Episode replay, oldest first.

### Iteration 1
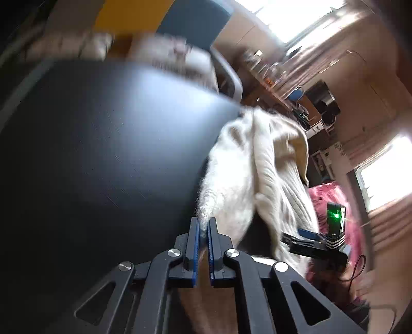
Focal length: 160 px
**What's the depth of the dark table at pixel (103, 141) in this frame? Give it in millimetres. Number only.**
192


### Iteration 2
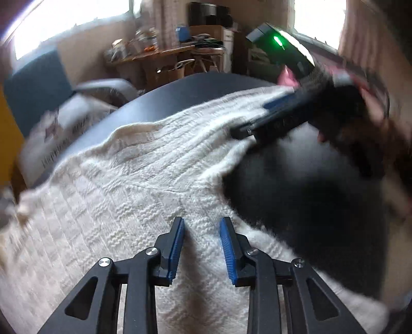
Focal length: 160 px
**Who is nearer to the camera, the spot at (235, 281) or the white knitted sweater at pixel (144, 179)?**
spot at (235, 281)

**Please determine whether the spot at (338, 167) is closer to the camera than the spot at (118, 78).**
Yes

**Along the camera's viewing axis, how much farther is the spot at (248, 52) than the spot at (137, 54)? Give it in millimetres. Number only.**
918

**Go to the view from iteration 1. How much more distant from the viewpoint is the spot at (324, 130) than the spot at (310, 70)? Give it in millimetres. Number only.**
757

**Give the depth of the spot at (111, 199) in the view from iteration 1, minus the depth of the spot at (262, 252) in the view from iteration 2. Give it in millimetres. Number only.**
94

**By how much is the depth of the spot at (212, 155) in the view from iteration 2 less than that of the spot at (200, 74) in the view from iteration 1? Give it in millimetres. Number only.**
499

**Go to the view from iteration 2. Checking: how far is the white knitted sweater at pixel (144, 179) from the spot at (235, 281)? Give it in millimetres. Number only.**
127

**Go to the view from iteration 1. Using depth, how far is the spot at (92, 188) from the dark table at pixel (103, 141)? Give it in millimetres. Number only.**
73

